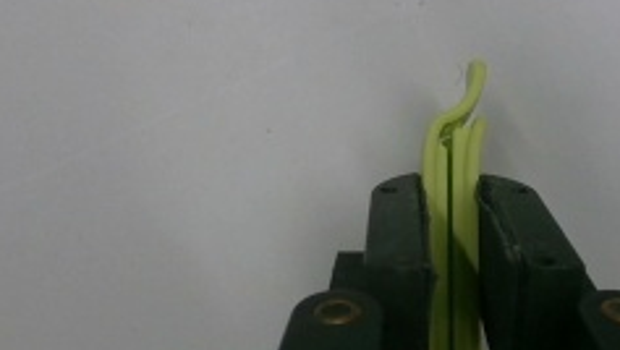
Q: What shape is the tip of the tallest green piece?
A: It bends outward in a curved, hook-like shape.
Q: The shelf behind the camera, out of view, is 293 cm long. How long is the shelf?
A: The shelf is 293 cm long.
Q: Which is nearer to the camera, would you say: the spot at pixel (221, 325) or the spot at pixel (453, 218)?
A: the spot at pixel (453, 218)
Q: Who is nearer to the camera, the spot at pixel (500, 322) or the spot at pixel (24, 348)?
A: the spot at pixel (500, 322)
Q: Tell me how far into the scene the spot at pixel (359, 218) sits, measured from the camera.
A: 121 millimetres
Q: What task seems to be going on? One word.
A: Grasping
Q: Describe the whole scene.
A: Two dark gripper jaws come in from the bottom right and hold a slim yellow-green object upright between them. Its top end is curved and sticks out above the jaws. The background is a plain, pale grey surface.
Q: What's the camera depth reading for the spot at pixel (359, 71)?
A: 130 millimetres
